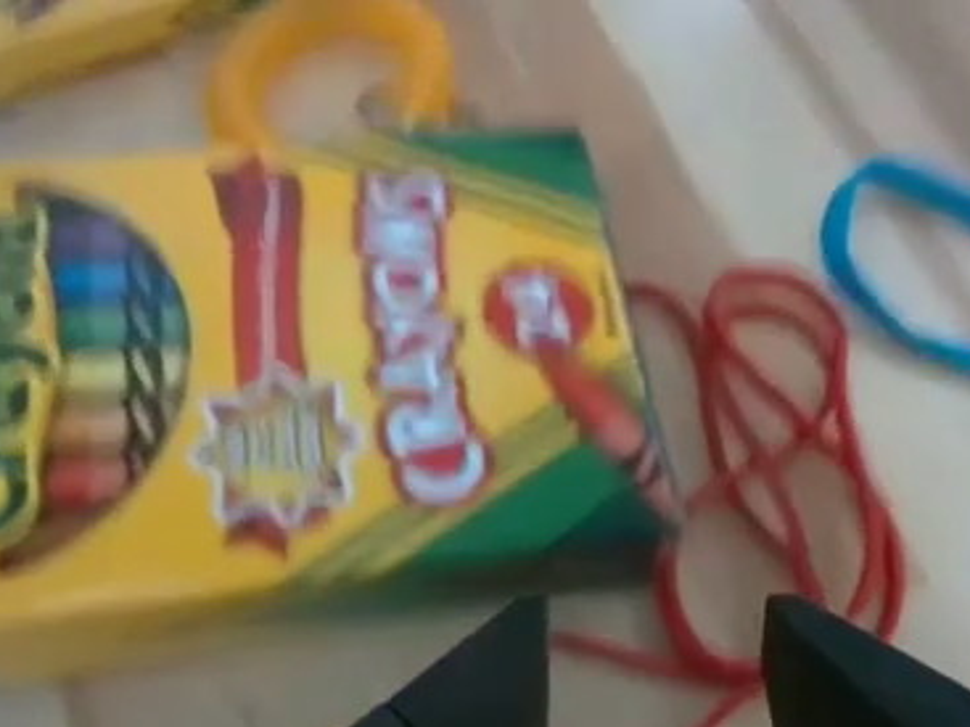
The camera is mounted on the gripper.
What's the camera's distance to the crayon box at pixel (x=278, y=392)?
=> 4.6 in.
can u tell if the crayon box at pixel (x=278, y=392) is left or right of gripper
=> Left.
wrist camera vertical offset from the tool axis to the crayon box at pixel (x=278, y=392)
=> Up: 1.1 in.
